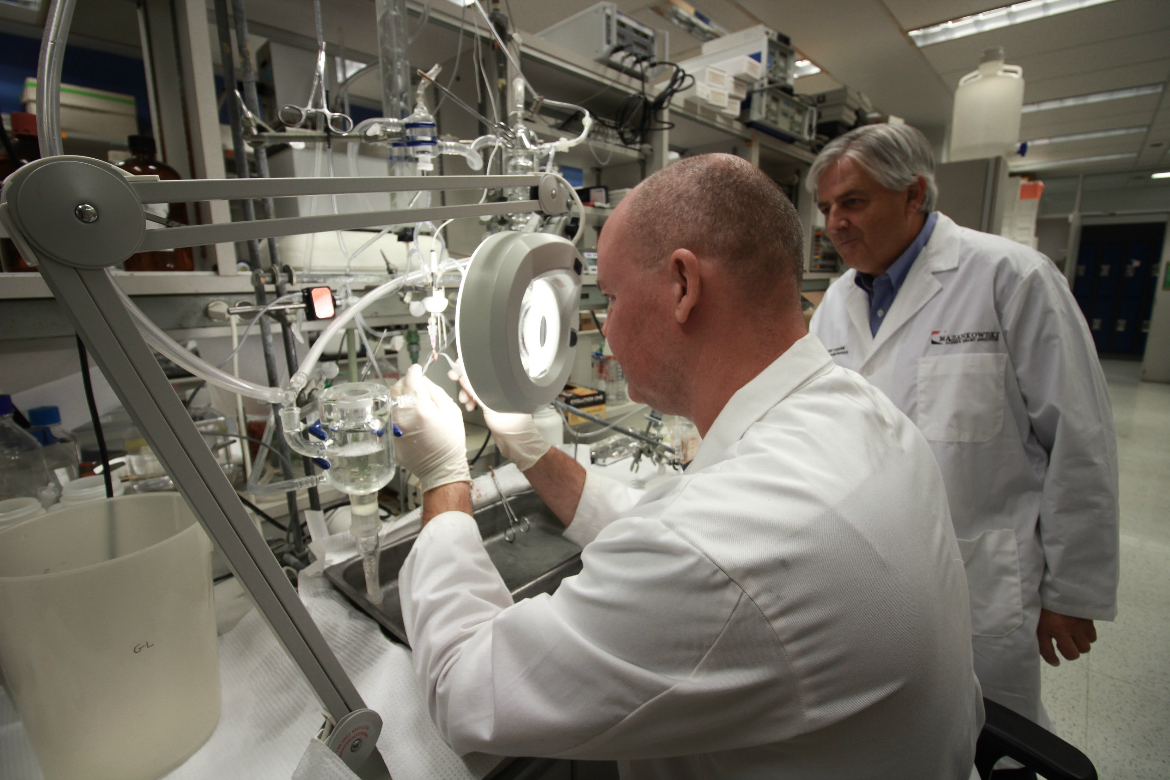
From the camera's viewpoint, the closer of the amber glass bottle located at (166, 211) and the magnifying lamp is the magnifying lamp.
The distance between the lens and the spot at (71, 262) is 46.6 centimeters.
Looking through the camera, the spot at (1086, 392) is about 125.3 centimeters away.
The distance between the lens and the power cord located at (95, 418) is 78.6 centimeters.
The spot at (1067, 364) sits 125.0 centimeters from the camera.
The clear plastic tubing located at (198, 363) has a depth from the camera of 69.9 centimeters.
